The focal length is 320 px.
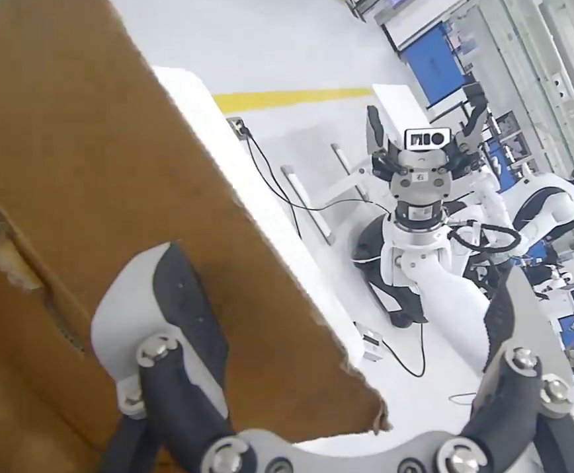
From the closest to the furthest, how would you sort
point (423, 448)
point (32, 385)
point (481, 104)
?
point (423, 448), point (32, 385), point (481, 104)

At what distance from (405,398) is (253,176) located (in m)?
1.771

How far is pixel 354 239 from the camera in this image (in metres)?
2.020

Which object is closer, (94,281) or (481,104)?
(94,281)

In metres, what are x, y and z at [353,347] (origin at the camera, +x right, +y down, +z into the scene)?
(0.124, 0.210, 0.578)

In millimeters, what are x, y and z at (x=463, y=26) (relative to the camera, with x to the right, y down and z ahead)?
(3094, -3784, 5187)

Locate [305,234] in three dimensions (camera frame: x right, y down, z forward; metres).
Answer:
(0.104, -0.014, 1.717)

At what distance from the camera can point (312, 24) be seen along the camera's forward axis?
10.391 ft

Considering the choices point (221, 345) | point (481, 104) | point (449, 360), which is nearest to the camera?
point (221, 345)

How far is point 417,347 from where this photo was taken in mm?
2066

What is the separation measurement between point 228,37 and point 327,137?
89.2cm

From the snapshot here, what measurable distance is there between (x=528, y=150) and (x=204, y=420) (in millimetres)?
7166

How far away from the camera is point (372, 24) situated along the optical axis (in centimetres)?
517.9

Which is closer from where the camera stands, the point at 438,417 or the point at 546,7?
the point at 438,417

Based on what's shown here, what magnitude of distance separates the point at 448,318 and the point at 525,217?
135.2 cm

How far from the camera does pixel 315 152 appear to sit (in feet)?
7.133

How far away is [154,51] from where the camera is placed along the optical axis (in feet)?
5.008

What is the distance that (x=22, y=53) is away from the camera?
0.132 meters

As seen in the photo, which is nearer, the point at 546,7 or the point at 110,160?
the point at 110,160

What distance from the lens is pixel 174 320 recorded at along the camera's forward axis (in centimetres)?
9.2

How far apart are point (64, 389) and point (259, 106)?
1934 mm

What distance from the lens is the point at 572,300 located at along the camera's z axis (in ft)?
13.711

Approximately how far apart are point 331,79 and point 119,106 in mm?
3216
